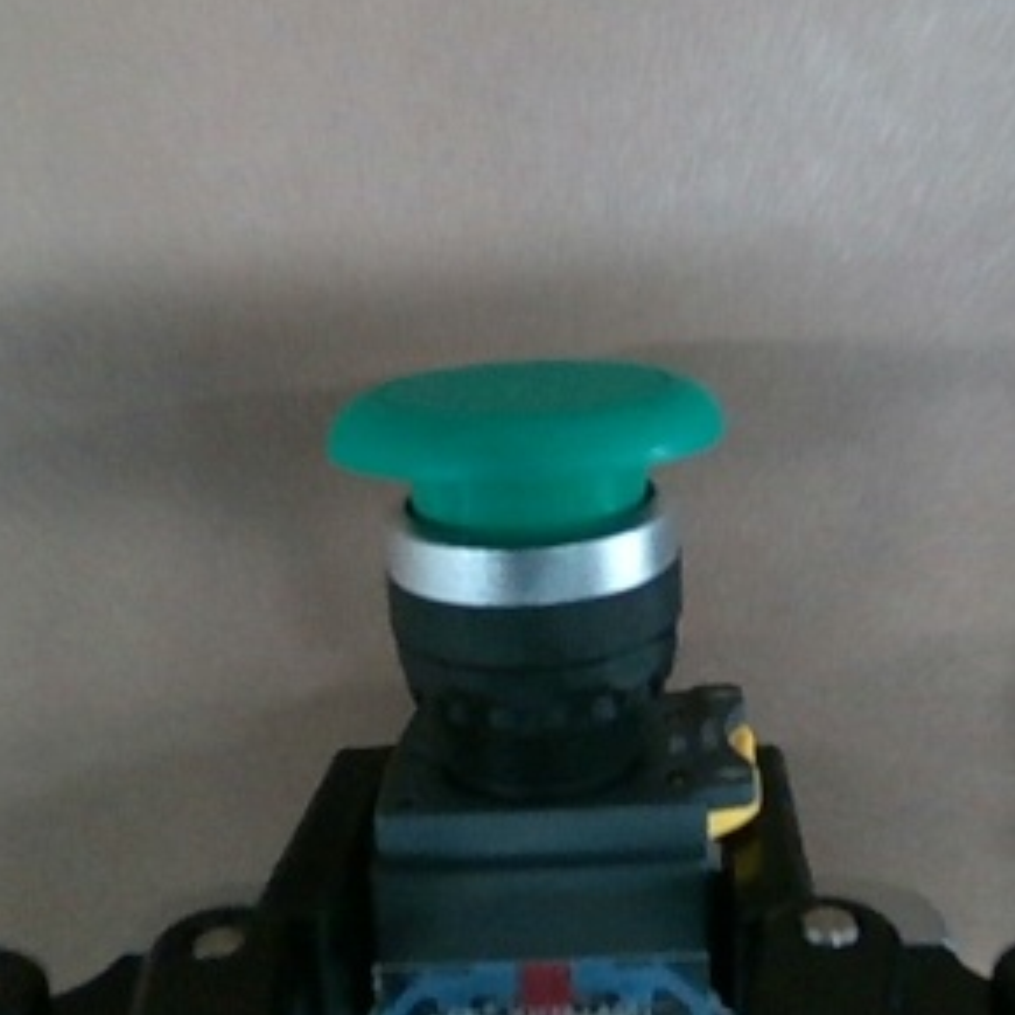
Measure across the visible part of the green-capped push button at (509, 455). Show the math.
Real span ≈ 3.4 cm
Edge pixels: (330, 455), (684, 455)
Span in the image = 684 - 330 = 354 px
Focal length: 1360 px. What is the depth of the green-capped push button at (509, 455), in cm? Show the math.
Depth = focal length · real span / span in the image = 1360 · 3.4 / 354 = 13.1 cm
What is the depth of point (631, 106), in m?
0.168
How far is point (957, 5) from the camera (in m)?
0.168
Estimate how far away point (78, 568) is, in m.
0.170
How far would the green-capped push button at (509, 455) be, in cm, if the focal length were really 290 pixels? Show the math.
Depth = focal length · real span / span in the image = 290 · 3.4 / 354 = 2.8 cm
